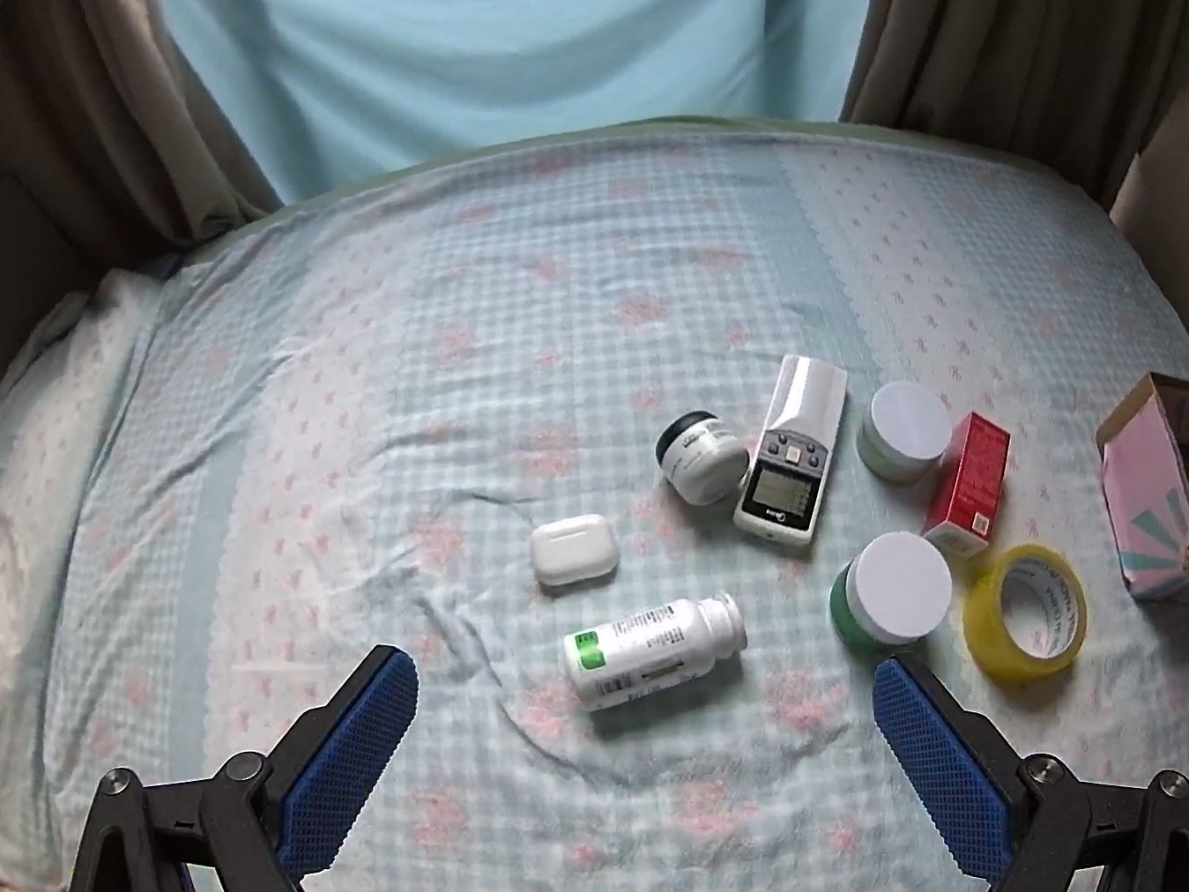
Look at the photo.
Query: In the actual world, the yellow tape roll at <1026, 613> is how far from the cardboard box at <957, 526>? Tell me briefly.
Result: Straight line: 10.3 cm.
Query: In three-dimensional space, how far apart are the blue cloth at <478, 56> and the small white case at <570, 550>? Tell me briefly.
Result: approx 87.6 cm
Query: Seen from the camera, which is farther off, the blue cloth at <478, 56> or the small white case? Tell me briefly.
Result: Farther: the blue cloth
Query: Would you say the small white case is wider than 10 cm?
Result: No.
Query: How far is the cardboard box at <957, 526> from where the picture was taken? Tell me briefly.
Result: 33.7 cm or so.
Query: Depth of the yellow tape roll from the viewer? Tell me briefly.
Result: Somewhere near 34.1 cm.
